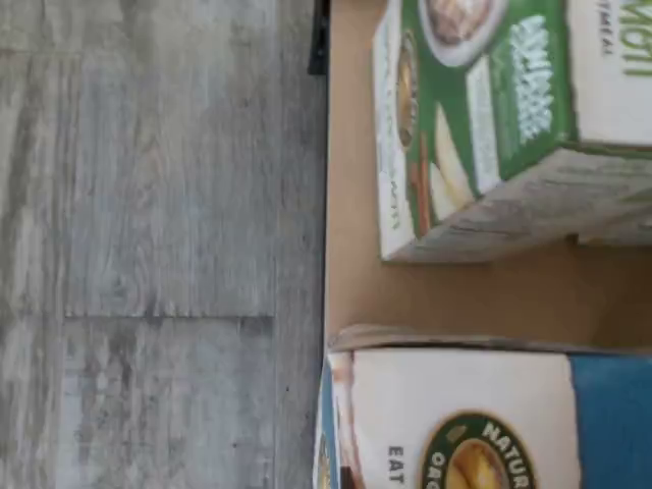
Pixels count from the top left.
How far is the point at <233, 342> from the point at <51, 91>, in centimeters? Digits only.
20.9
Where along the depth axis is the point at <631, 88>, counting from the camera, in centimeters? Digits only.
14.0
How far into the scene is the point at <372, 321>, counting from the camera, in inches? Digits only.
13.0
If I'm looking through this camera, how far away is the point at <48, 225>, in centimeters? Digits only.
40.1
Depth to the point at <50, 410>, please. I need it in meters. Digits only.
0.384
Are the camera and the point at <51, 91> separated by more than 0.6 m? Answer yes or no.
no
